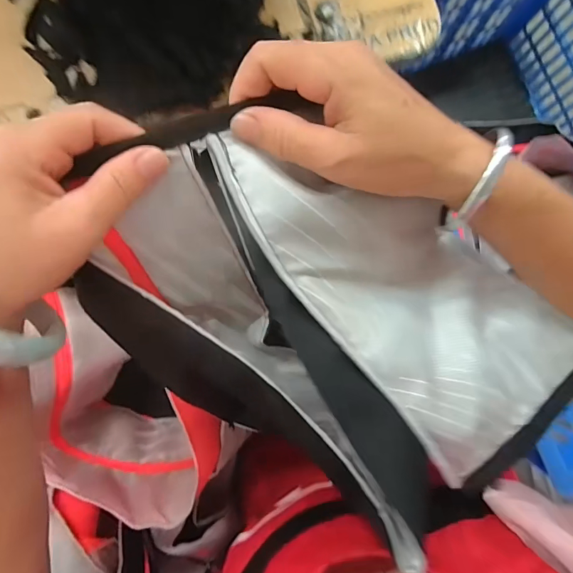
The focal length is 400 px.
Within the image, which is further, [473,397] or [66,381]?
[66,381]

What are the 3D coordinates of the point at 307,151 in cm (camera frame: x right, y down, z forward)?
(1.1, -6.7, 19.5)

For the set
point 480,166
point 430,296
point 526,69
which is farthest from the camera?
point 526,69

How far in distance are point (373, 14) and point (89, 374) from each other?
42.3 centimetres

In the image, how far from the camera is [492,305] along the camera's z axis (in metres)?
0.271

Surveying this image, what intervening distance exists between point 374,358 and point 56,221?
175mm

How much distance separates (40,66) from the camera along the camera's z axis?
13.24 inches

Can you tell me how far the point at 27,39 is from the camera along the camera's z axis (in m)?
0.339

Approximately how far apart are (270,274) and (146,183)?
0.079m

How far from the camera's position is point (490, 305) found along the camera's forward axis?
271 mm

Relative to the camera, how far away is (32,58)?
0.334 m

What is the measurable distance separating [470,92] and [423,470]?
1148 millimetres

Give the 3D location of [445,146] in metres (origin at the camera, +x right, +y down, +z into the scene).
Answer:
(0.078, -0.068, 0.188)

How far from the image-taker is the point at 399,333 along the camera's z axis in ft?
0.803

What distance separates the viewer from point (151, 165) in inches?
7.90

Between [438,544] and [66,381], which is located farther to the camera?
[66,381]

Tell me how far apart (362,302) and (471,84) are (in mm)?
1098

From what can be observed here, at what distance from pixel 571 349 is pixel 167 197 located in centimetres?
27.4

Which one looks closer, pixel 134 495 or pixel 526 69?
pixel 134 495

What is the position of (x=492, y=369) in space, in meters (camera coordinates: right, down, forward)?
(0.134, 0.053, 0.258)

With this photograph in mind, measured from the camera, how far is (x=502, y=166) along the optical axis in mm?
196

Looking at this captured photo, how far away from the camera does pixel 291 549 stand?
25.3 centimetres

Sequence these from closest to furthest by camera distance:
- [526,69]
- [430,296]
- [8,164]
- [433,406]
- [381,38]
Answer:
[8,164] → [433,406] → [430,296] → [381,38] → [526,69]
